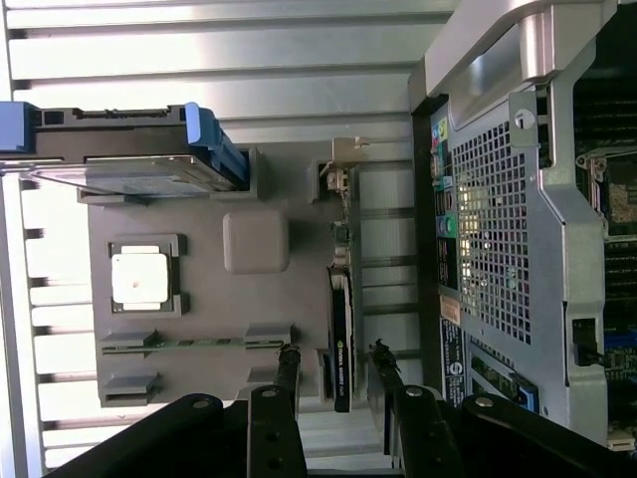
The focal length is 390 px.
The estimated depth of the desk at <248, 60> from the camera is 31.7cm.
Weighing the surface at <169, 165> against the surface at <207, 365> for camera distance, the nearer is the surface at <169, 165>.
As the crow flies, the desk at <248, 60> to the surface at <338, 17> is 8.2cm.
Seen from the camera, the surface at <338, 17> lies at a depth of 31.7cm.
Relative to the camera, the surface at <426, 266> sits at a depth of 30.9cm.
The straight-line distance between the surface at <169, 165> and the surface at <297, 281> is 16.3cm.
